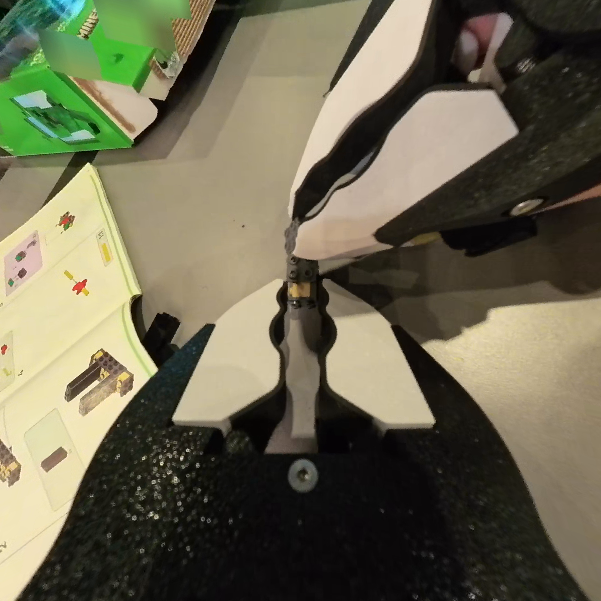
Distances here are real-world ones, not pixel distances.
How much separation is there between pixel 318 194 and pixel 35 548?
264mm

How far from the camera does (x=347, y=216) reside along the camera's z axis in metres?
0.093

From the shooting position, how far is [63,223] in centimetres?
26.2

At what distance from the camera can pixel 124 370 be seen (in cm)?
16.1

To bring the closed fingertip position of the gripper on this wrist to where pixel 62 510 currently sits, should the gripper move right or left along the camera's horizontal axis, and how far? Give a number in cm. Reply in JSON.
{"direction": "left", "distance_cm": 14.6}

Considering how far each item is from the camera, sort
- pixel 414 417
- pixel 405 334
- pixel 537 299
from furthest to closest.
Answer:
pixel 537 299 > pixel 405 334 > pixel 414 417

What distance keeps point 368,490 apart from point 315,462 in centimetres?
1.1

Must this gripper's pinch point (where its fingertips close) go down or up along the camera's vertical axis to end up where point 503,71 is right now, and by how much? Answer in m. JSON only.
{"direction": "up", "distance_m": 0.044}

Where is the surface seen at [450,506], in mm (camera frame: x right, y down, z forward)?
(27, 37, 46)

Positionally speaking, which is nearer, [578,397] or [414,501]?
[414,501]

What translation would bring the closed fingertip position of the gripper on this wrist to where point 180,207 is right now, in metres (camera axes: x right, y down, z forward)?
(-0.104, -0.071, 0.073)

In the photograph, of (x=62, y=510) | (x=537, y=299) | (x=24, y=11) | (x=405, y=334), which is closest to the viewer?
(x=405, y=334)

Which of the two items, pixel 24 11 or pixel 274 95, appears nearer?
pixel 274 95

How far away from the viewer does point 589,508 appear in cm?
9.1

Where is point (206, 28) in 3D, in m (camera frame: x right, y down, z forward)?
(-0.114, -0.331, 0.307)

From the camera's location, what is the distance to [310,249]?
0.116 m

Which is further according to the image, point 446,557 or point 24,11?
point 24,11

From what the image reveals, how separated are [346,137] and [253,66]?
0.235 m

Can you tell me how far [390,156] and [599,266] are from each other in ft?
0.378

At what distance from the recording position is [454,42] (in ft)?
0.258

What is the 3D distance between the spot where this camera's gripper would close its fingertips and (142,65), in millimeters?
222

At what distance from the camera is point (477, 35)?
8.0cm

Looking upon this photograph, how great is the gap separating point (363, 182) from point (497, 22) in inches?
2.16

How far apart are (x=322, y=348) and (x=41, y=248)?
0.315m

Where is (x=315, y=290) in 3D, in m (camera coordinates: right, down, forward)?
(0.008, -0.005, 0.135)

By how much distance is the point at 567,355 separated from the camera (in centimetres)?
10.7

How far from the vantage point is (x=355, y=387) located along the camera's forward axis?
0.072 m
